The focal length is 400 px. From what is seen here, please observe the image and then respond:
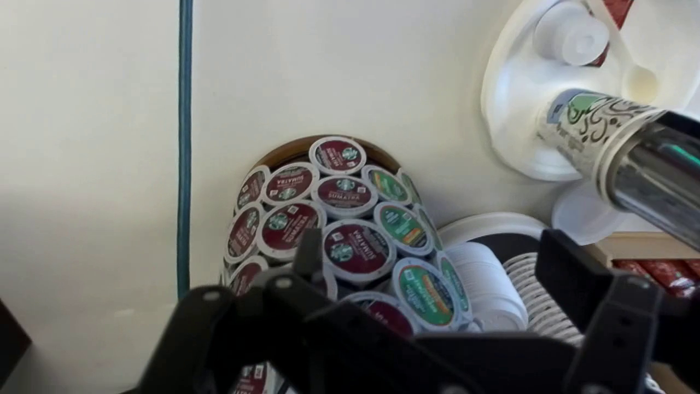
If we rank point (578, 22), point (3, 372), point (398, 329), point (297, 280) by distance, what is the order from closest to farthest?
point (297, 280), point (398, 329), point (578, 22), point (3, 372)

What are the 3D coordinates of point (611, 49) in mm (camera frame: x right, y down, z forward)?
(248, -143, 386)

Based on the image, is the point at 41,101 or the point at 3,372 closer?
the point at 41,101

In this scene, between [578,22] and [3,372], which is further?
[3,372]

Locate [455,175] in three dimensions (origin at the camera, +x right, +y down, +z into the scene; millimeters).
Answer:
(114, -25, 443)

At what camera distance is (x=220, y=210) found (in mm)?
426

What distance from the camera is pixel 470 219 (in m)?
0.465

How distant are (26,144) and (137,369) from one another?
0.336 metres

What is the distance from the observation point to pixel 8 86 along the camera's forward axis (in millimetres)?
336

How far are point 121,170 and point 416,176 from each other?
0.298 meters

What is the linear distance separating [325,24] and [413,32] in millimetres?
78

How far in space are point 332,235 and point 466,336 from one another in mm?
165

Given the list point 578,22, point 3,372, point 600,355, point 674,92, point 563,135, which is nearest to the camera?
point 600,355

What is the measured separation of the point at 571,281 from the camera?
0.135 m

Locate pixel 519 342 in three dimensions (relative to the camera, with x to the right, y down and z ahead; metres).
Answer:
(0.039, 0.033, 0.093)

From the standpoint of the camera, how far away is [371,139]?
40.7 cm

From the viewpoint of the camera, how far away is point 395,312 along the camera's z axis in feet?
0.693

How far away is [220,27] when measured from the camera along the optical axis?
1.094ft

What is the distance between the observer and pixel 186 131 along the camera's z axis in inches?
11.49

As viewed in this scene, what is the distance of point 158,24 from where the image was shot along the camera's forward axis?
32.6cm

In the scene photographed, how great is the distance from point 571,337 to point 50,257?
0.550 meters

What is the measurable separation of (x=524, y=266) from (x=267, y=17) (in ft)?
1.265

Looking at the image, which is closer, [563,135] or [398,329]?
[398,329]
